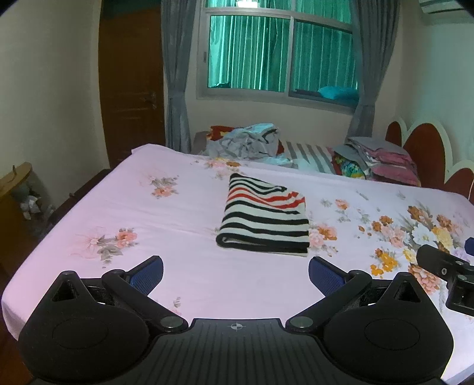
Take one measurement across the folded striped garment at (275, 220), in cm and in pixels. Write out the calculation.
Physical span ≈ 21.7 cm
Edge pixels: (224, 208), (309, 228)
Span in pixels = √((309 - 224)² + (228 - 208)²) = 87 px
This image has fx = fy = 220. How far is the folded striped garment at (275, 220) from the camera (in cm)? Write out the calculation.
Distance from the camera = focal length · physical span / span in pixels = 220 · 21.7 / 87 = 54.9 cm
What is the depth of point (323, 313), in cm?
6.4
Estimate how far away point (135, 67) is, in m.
1.733
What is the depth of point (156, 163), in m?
0.790
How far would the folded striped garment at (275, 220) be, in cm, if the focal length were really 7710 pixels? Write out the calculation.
Distance from the camera = focal length · physical span / span in pixels = 7710 · 21.7 / 87 = 1923.1 cm
